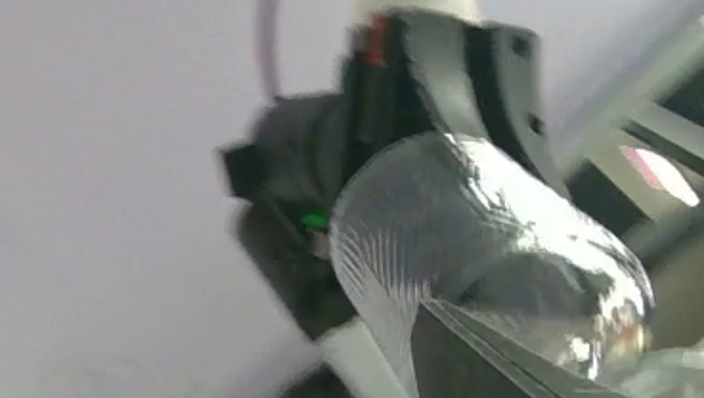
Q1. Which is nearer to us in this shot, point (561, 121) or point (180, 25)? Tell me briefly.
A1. Looks like point (180, 25).

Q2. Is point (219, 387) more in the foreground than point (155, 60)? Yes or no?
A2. no

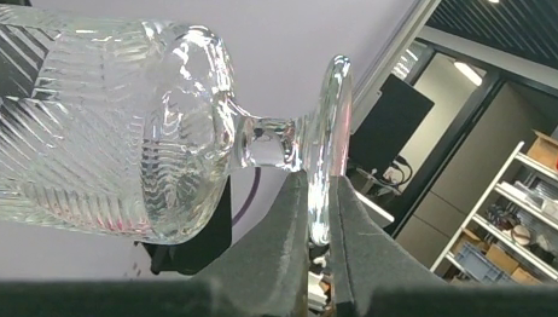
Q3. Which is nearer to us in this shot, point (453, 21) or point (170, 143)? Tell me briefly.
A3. Looks like point (170, 143).

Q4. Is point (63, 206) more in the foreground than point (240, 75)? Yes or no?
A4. yes

